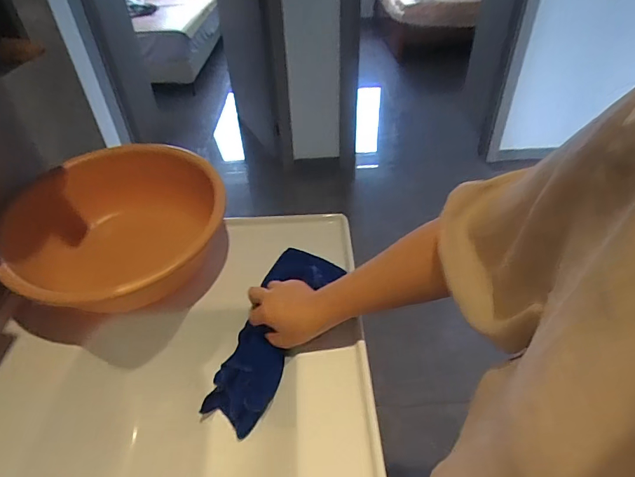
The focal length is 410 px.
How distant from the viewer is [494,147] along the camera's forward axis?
2264mm

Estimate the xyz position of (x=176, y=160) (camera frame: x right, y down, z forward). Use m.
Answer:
(-0.230, -0.127, 0.670)

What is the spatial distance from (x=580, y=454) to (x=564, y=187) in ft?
0.512

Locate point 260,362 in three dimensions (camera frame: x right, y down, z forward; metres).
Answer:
(-0.080, 0.173, 0.571)

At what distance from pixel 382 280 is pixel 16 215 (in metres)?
0.570

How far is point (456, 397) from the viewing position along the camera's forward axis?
1307 millimetres

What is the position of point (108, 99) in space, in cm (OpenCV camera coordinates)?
(-119.4, -79.7, 234.0)

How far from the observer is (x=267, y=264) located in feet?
2.356

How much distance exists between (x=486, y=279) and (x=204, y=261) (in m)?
0.467

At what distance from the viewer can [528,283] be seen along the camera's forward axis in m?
0.313

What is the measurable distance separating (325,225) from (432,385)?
0.894 metres

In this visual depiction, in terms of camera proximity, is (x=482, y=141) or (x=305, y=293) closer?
(x=305, y=293)

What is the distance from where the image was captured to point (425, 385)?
53.91 inches

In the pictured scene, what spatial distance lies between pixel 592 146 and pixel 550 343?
0.120 meters

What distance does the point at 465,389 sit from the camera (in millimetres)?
1328

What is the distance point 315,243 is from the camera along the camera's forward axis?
0.734m

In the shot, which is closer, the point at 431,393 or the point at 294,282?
the point at 294,282

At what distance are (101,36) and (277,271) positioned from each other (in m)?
2.271

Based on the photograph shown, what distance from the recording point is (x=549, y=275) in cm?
28.5

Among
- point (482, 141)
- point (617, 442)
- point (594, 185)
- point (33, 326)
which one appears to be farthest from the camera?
point (482, 141)

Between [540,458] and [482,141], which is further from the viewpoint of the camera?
[482,141]

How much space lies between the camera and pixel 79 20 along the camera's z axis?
2.037m

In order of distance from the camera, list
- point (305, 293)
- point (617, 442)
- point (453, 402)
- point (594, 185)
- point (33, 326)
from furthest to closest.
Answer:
point (453, 402)
point (33, 326)
point (305, 293)
point (594, 185)
point (617, 442)
